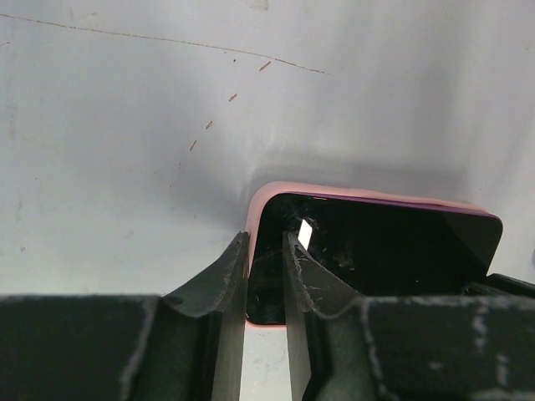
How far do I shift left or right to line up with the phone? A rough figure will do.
3 inches to the right
